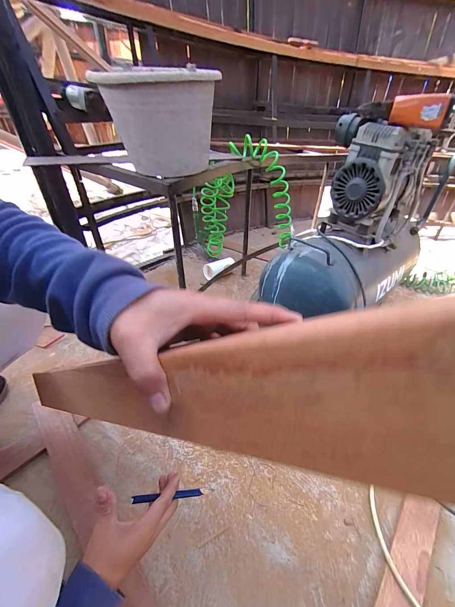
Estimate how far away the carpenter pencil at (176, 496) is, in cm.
41.0
